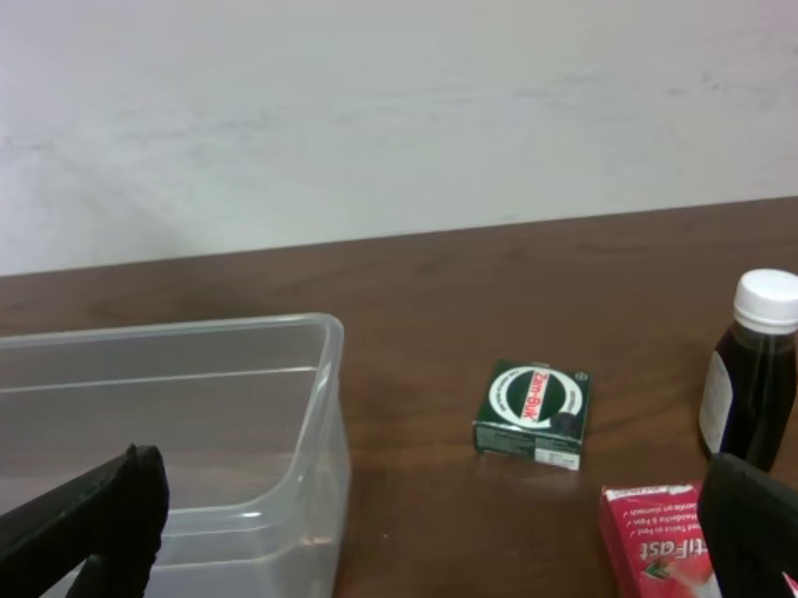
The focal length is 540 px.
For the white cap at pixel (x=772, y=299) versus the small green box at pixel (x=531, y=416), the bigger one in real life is the small green box.
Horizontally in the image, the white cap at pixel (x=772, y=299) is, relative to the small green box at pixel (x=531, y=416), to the right.
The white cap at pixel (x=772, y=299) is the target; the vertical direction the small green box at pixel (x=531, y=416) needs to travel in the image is up.
